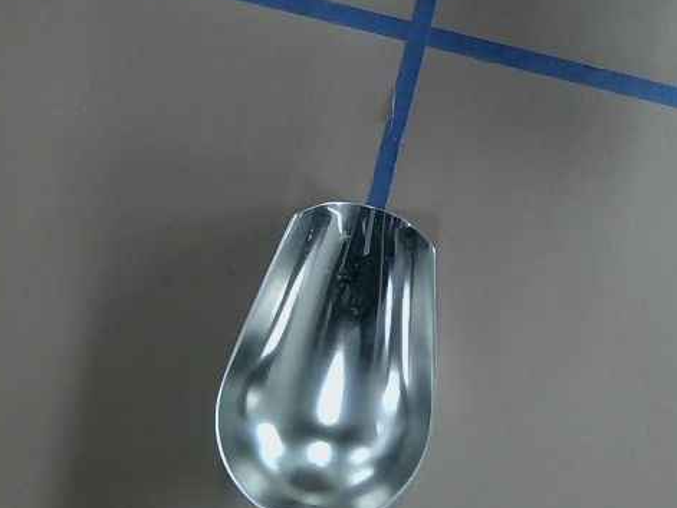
Question: Any idea how far the spot at pixel (7, 165) is from the spot at pixel (63, 210)?
[1] 1.7 centimetres
[2] 3.5 centimetres
Answer: 2

Question: Range to the spot at pixel (219, 248)?
[1] 65.7 centimetres
[2] 33.6 centimetres
Answer: 2

Question: The spot at pixel (63, 210) — depth?
[1] 271.6 centimetres
[2] 33.9 centimetres
[3] 135.7 centimetres
[4] 67.8 centimetres
Answer: 2

Question: In this image, is the spot at pixel (650, 16) over 20 centimetres away from the camera?
[1] Yes
[2] No
Answer: 1

Question: Checking: how far is the spot at pixel (502, 187) from my camera right now?
[1] 32.9 centimetres
[2] 71.4 centimetres
[3] 15.2 centimetres
Answer: 1

Question: What depth does the camera see the spot at pixel (32, 284) at?
[1] 34.1 centimetres
[2] 47.9 centimetres
[3] 67.2 centimetres
Answer: 1

Question: Camera distance of the spot at pixel (7, 165)?
[1] 160.2 centimetres
[2] 33.9 centimetres
[3] 73.7 centimetres
Answer: 2

